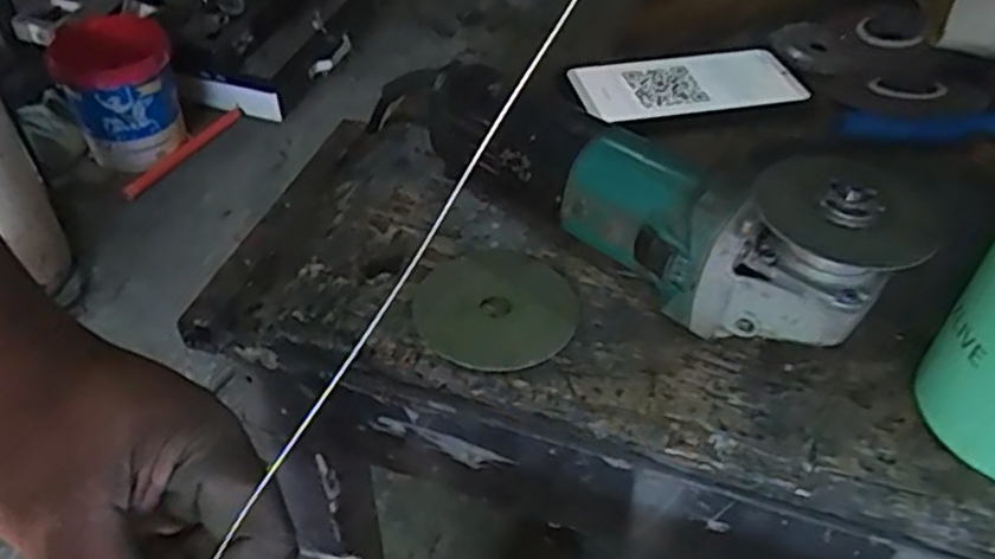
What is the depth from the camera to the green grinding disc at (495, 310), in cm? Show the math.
Edge pixels: (411, 307), (579, 307)
Physical size across the line of sight ≈ 8.7 cm
Size in pixels = 579 − 411 = 168 px
Focal length ≈ 820 px
Depth = focal length × physical size ÷ size in pixels = 820 × 8.7 ÷ 168 = 42.5 cm
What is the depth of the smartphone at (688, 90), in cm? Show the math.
Edge pixels: (577, 98), (795, 76)
Physical size across the line of sight ≈ 15.2 cm
Size in pixels = √((795 − 577)² + (98 − 76)²) = 219 px
Depth = focal length × physical size ÷ size in pixels = 820 × 15.2 ÷ 219 = 56.9 cm
